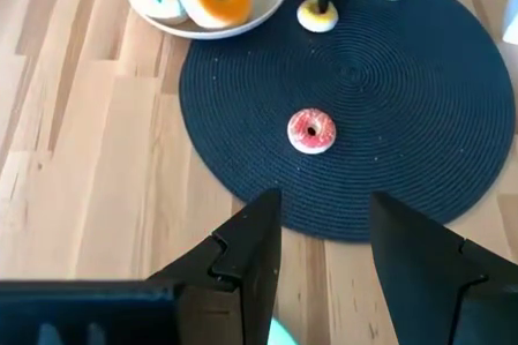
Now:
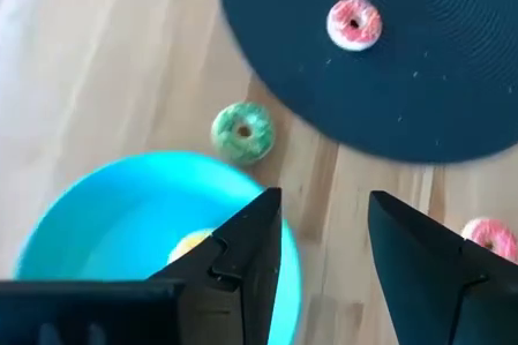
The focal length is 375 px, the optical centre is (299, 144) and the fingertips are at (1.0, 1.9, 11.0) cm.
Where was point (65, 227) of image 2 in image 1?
out of view
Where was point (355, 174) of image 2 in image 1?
[346, 267]
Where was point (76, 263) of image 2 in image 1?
out of view
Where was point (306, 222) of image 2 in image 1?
[311, 330]
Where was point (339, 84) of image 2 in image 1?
[312, 186]
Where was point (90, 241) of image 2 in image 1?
out of view
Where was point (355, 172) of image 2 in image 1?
[346, 264]
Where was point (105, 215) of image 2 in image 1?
out of view
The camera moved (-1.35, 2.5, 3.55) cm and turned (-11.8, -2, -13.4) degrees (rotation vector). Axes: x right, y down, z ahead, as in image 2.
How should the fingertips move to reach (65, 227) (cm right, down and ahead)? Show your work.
In image 1: out of view, so can't triangulate
Estimated depth: about 28.8 cm
Right of the camera: about -18.2 cm
Down from the camera: about 6.5 cm
From the fingertips = (right, down, depth) - fingertips = (-18.2, 6.5, 28.8) - (1.0, 1.9, 11.0) = (-19.2, 4.6, 17.8) cm
Would the fingertips close on that exact spot? no
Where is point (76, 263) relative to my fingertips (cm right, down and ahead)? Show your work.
In image 1: out of view, so can't triangulate
Estimated depth: about 29.1 cm
Right of the camera: about -17.5 cm
Down from the camera: about 9.4 cm
From the fingertips = (right, down, depth) - fingertips = (-17.5, 9.4, 29.1) - (1.0, 1.9, 11.0) = (-18.5, 7.5, 18.1) cm
Would the fingertips close on that exact spot? no
